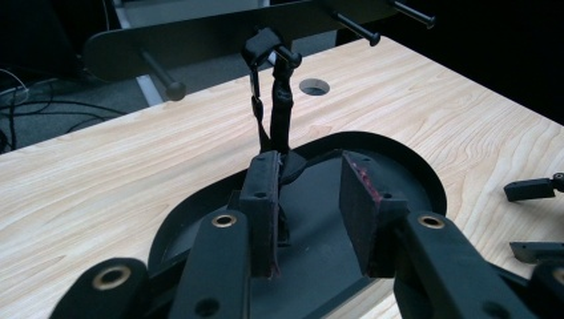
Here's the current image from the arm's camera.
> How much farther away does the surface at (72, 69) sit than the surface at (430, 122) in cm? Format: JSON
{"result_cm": 90.0}
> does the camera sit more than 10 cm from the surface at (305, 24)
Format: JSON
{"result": true}
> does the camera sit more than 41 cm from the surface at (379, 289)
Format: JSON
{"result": false}
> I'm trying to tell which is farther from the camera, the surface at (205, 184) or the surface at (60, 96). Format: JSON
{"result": "surface at (60, 96)"}
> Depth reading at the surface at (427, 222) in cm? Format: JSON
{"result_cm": 7.0}
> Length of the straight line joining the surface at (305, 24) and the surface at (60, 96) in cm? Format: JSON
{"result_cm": 169.8}
